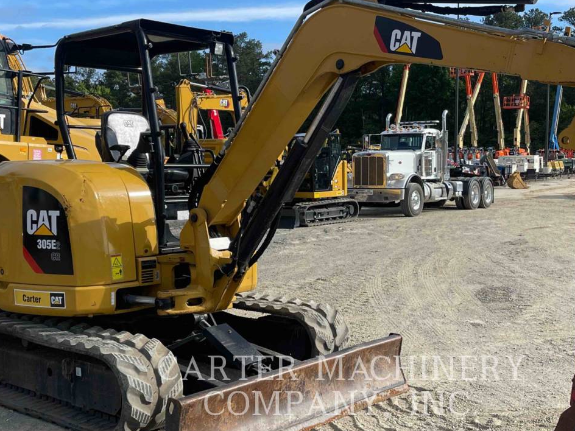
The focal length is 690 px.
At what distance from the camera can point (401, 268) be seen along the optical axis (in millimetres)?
11182

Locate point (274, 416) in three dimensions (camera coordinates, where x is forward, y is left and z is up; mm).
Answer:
(4612, 85, -1334)

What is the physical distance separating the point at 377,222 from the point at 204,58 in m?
12.4

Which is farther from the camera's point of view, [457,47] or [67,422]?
[67,422]

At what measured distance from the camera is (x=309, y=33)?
14.8 feet

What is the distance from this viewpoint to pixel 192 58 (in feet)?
20.5

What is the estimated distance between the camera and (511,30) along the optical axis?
3.71m

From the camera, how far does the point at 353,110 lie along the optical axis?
69.5 metres

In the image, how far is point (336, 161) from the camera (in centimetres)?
1886

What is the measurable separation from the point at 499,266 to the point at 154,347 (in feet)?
25.1

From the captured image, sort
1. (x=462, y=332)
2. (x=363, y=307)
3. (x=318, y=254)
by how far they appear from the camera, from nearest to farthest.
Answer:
1. (x=462, y=332)
2. (x=363, y=307)
3. (x=318, y=254)

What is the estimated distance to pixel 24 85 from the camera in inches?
468

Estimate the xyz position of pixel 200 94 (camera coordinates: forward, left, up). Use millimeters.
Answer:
(16528, 2054, 2856)

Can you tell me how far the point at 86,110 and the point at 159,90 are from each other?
11.2 meters

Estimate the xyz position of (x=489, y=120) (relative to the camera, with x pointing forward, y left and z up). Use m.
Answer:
(66.42, -19.60, 9.20)

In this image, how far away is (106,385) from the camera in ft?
15.4

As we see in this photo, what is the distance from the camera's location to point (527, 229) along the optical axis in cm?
1541

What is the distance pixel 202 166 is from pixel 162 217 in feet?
1.63

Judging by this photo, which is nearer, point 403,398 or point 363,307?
point 403,398

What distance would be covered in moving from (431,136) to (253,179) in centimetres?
1760

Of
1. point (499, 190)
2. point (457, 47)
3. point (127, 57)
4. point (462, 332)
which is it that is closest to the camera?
point (457, 47)

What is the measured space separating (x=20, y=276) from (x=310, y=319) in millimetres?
2235

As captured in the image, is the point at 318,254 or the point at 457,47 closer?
the point at 457,47
